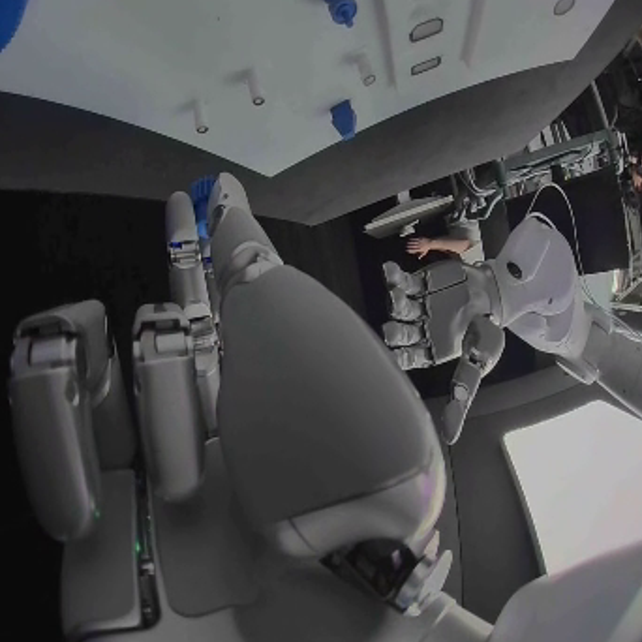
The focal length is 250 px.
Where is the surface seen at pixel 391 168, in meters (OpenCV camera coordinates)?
(0.130, -0.209, 0.403)

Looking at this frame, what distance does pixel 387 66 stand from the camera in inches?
5.83

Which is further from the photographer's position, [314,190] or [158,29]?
[314,190]

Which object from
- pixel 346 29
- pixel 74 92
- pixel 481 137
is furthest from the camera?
pixel 481 137

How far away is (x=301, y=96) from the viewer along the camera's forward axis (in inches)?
6.24

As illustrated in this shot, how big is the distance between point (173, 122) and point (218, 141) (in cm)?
5.1

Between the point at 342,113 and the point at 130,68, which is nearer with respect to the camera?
the point at 130,68

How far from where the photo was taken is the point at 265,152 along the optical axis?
0.22m

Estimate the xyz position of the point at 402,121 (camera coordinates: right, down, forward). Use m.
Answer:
(0.102, -0.180, 0.249)

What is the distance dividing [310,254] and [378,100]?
50.34 inches

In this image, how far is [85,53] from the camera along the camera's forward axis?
0.05m

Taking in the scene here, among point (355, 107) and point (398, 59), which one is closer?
point (398, 59)

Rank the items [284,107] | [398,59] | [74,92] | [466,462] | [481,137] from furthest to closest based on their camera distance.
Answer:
[466,462]
[481,137]
[284,107]
[398,59]
[74,92]

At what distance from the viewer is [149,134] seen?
13.5 cm

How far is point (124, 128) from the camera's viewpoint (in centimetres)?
11.6

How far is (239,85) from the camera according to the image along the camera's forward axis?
12.5cm

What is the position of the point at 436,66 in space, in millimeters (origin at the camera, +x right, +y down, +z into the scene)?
(97, -150, 145)

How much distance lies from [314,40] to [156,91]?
0.10 metres

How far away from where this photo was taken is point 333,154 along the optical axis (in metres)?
0.29

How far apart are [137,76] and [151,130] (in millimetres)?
47

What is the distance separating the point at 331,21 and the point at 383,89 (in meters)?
0.09

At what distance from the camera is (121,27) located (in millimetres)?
53

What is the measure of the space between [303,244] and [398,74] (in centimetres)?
121.7
